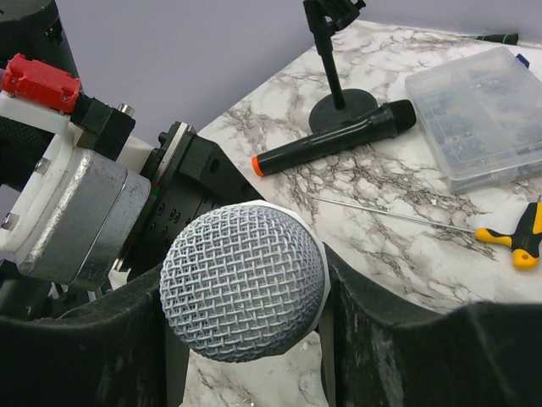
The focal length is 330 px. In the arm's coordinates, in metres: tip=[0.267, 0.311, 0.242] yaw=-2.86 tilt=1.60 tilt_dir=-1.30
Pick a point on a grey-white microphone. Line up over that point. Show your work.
Grey-white microphone: pixel (246, 275)
Spot straight below the gripper: (351, 379)
Error right in the picture ~ 0.012 m, ignoring height (the point only appears left of the landing spot because of the viewpoint)
Error up in the picture ~ -0.038 m, ignoring height (the point only appears above the landing spot because of the viewpoint)
Picture right, in the arm's axes = (cos(yaw), sin(yaw)) = (cos(-2.86), sin(-2.86)) = (-0.961, -0.278)
Picture up, in the arm's axes = (-sin(yaw), cos(yaw)) = (0.278, -0.961)
Move = error right * picture right + error up * picture up = 0.012 * (-0.961, -0.278) + (-0.038) * (0.278, -0.961) = (-0.022, 0.033) m
New position = tip + move = (0.267, 0.311) + (-0.022, 0.033) = (0.245, 0.344) m
Length of the move = sqrt((-0.022)**2 + 0.033**2) = 0.040 m
Lined up to begin with (within 0.02 m)? 0.040 >= 0.02, so no
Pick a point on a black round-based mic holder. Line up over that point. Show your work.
Black round-based mic holder: pixel (326, 118)
Spot straight below the gripper: (351, 379)
Error right in the picture ~ 0.026 m, ignoring height (the point only appears left of the landing spot because of the viewpoint)
Error up in the picture ~ 0.370 m
Picture right, in the arm's axes = (cos(yaw), sin(yaw)) = (cos(-2.86), sin(-2.86)) = (-0.961, -0.278)
Picture up, in the arm's axes = (-sin(yaw), cos(yaw)) = (0.278, -0.961)
Move = error right * picture right + error up * picture up = 0.026 * (-0.961, -0.278) + 0.370 * (0.278, -0.961) = (0.078, -0.363) m
New position = tip + move = (0.267, 0.311) + (0.078, -0.363) = (0.345, -0.052) m
Length of the move = sqrt(0.078**2 + (-0.363)**2) = 0.371 m
Lined up to begin with (within 0.02 m)? 0.371 >= 0.02, so no
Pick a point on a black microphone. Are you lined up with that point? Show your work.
Black microphone: pixel (394, 118)
Spot straight below the gripper: (351, 379)
Error right in the picture ~ 0.116 m
Error up in the picture ~ 0.299 m
Picture right, in the arm's axes = (cos(yaw), sin(yaw)) = (cos(-2.86), sin(-2.86)) = (-0.961, -0.278)
Picture up, in the arm's axes = (-sin(yaw), cos(yaw)) = (0.278, -0.961)
Move = error right * picture right + error up * picture up = 0.116 * (-0.961, -0.278) + 0.299 * (0.278, -0.961) = (-0.028, -0.320) m
New position = tip + move = (0.267, 0.311) + (-0.028, -0.320) = (0.239, -0.009) m
Length of the move = sqrt((-0.028)**2 + (-0.320)**2) = 0.321 m
Lined up (within 0.02 m)? 0.321 >= 0.02, so no
